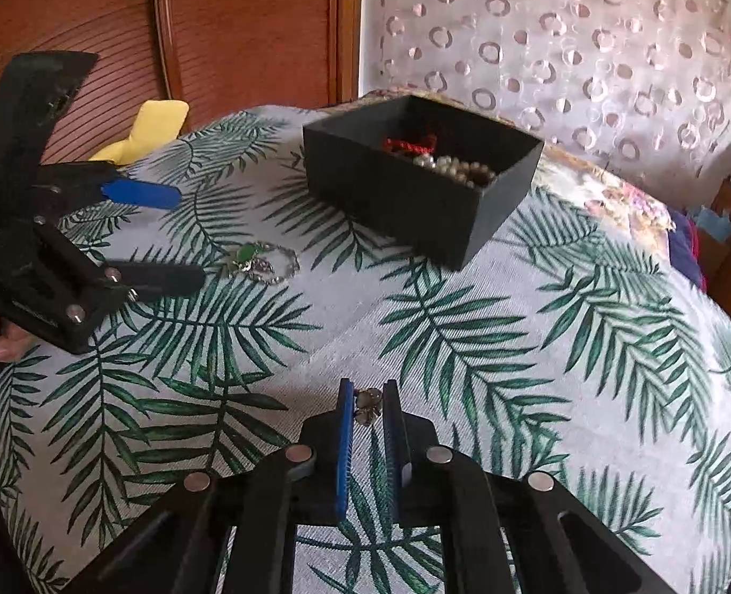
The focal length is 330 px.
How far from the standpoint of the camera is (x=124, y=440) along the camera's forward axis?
115mm

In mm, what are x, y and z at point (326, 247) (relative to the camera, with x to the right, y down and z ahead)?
(-24, -30, 198)

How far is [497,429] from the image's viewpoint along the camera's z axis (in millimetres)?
126

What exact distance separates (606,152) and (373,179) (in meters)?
2.01

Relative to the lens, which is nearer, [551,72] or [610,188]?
[610,188]

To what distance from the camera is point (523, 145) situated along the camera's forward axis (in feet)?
0.70

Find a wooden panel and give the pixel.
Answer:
[241, 18]

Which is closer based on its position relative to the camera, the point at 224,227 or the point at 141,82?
the point at 224,227

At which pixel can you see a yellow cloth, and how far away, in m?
(147, 129), 0.471 m

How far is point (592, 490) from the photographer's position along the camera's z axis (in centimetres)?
10.2

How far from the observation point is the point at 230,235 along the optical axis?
0.21 metres

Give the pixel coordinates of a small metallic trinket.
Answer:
[368, 406]

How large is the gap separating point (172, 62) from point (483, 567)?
1028mm

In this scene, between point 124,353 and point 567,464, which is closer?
point 567,464

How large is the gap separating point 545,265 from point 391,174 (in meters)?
0.12

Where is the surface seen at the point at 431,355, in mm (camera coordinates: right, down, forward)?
(31, 27, 151)

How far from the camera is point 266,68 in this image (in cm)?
87.4

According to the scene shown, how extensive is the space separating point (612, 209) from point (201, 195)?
1098 mm

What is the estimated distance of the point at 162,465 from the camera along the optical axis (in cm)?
11.0

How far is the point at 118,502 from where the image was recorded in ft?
0.31
